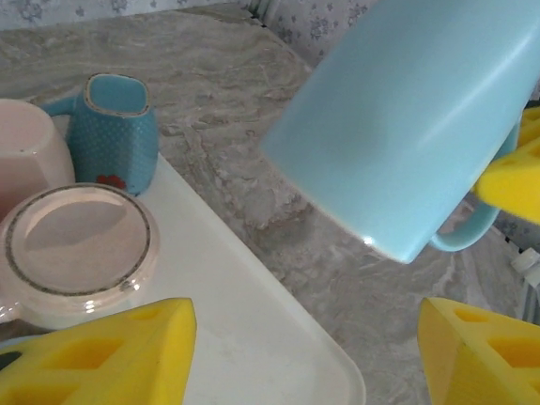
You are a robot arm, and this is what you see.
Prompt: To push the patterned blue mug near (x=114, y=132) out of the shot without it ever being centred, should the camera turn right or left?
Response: Right

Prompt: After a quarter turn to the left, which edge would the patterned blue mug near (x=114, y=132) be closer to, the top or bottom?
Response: Bottom

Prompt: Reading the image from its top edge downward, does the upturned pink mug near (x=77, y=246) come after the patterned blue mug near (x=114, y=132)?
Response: Yes

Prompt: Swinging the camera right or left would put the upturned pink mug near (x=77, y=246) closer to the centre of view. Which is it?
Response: Left

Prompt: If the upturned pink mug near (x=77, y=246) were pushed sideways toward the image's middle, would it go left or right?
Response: Right

